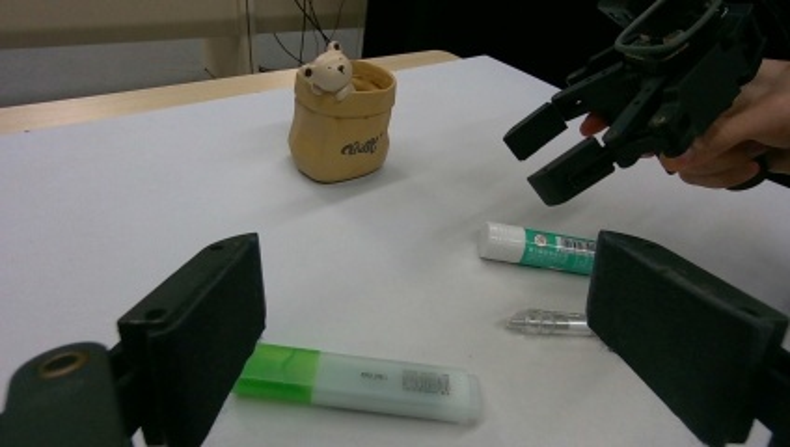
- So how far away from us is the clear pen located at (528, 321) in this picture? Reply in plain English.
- It's 24.9 centimetres away.
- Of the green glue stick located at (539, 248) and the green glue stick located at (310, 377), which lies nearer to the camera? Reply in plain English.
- It's the green glue stick located at (310, 377).
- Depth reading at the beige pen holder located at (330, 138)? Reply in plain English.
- 30.5 centimetres or so.
